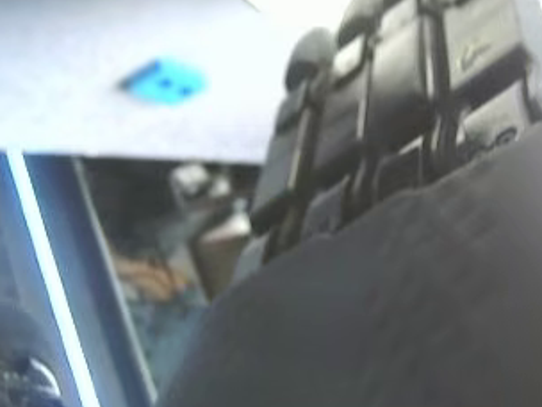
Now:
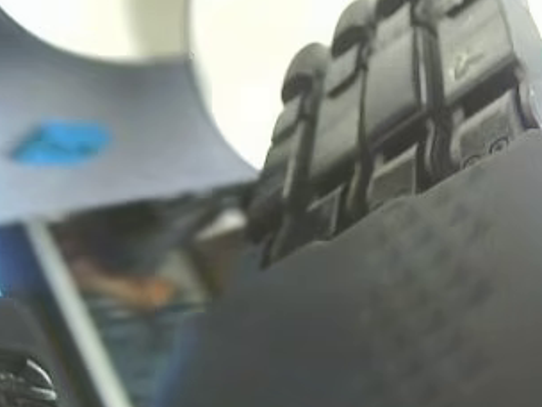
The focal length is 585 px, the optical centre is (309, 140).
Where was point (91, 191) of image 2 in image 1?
[167, 141]
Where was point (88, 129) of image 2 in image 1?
[191, 73]
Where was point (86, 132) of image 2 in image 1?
[189, 76]
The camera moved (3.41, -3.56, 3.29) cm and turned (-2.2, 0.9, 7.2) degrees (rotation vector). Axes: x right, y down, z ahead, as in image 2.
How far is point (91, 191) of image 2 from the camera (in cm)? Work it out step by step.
Same point in image 1: (167, 141)
Lens distortion: small
With the camera's turn undone = (167, 141) rotated by (2.2, -0.9, -7.2) degrees = (157, 137)
Disparity in x = 157 − 91 = 66 px
Pixels from centre = 157 − 309 = -152 px
Depth = (focal length × move right − pixels from centre × move ahead) / disparity = (585 × 3.41 − (-152) × 3.29) / 66 = (1994.85 − (-500.08)) / 66 = 2494.93 / 66 = 37.8 cm
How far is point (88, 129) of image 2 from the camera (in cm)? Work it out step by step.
Same point in image 1: (191, 73)
Lens distortion: small
With the camera's turn undone = (191, 73) rotated by (2.2, -0.9, -7.2) degrees = (172, 66)
Disparity in x = 172 − 88 = 84 px
Pixels from centre = 172 − 309 = -137 px
Depth = (focal length × move right − pixels from centre × move ahead) / disparity = (585 × 3.41 − (-137) × 3.29) / 84 = (1994.85 − (-450.73)) / 84 = 2445.58 / 84 = 29.1 cm
